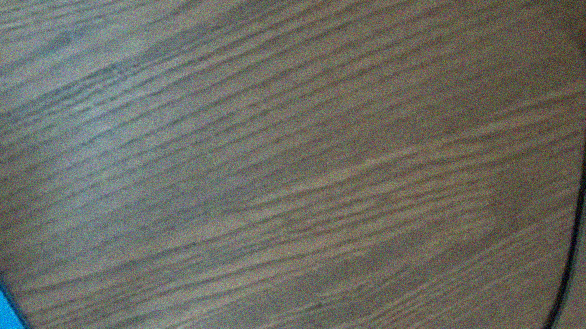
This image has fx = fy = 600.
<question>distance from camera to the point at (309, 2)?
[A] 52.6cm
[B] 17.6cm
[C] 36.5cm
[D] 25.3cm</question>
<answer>[C] 36.5cm</answer>
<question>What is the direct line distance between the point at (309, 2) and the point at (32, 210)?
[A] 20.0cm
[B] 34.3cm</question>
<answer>[A] 20.0cm</answer>
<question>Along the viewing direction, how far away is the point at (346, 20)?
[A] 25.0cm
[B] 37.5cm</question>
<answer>[B] 37.5cm</answer>
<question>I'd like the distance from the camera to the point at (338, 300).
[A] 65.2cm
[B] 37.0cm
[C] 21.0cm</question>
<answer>[B] 37.0cm</answer>
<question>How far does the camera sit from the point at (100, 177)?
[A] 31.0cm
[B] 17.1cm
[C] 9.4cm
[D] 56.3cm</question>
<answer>[A] 31.0cm</answer>
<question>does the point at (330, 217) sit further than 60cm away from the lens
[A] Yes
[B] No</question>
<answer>[B] No</answer>
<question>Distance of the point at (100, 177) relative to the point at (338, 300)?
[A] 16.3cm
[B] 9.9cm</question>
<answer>[A] 16.3cm</answer>
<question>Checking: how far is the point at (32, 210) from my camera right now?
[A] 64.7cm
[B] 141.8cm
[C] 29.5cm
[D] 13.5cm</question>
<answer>[C] 29.5cm</answer>
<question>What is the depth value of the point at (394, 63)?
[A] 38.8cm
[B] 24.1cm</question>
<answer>[A] 38.8cm</answer>
